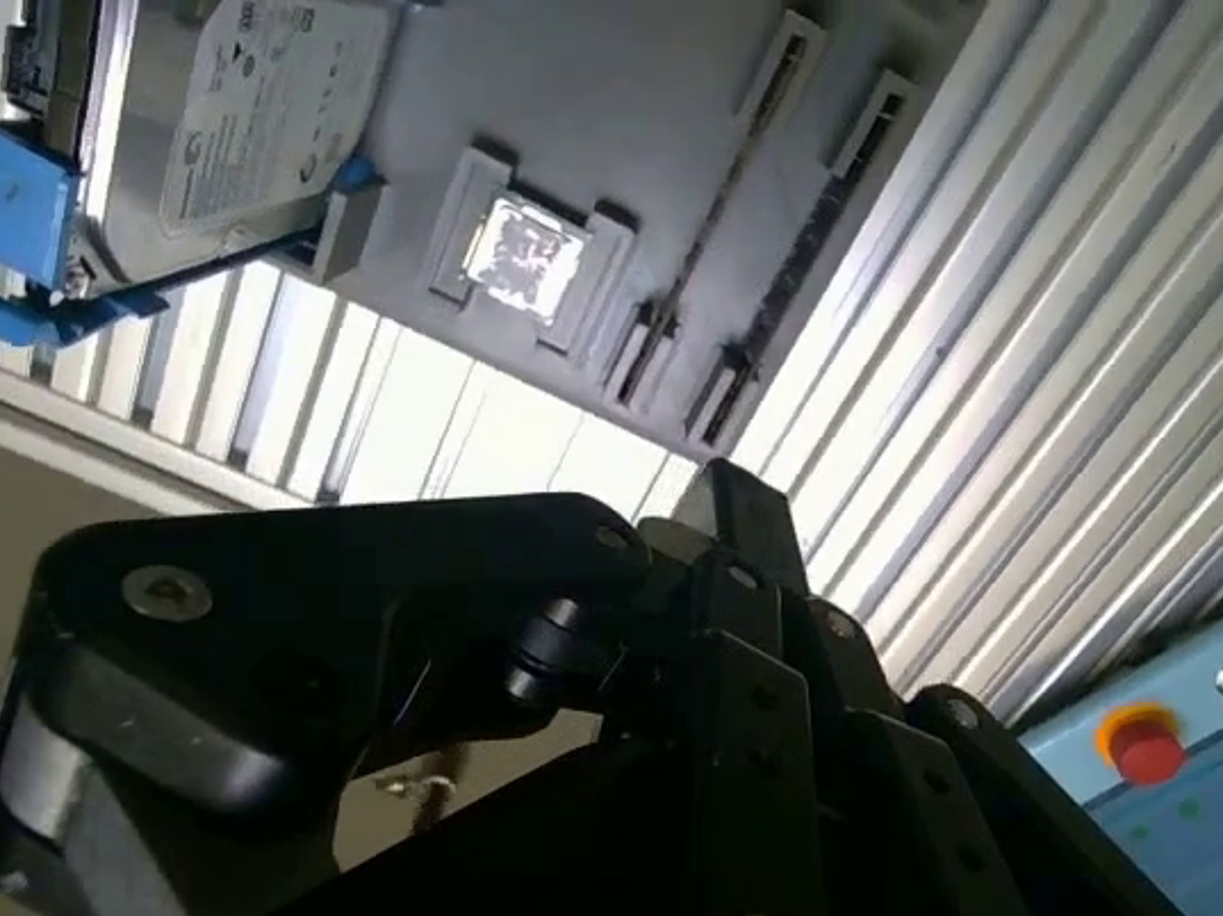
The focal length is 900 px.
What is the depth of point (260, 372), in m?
0.362
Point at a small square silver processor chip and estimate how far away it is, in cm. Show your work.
Position in the image: (524, 256)
Edges: (476, 233), (569, 279)
Size in pixels = √((569 - 476)² + (279 - 233)²) = 104 px
Real size ≈ 3.6 cm
Depth = focal length · real size / size in pixels = 900 · 3.6 / 104 = 31.2 cm
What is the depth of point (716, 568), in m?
0.118
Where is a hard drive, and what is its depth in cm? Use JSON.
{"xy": [206, 119], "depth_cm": 21.0}
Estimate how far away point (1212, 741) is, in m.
0.412
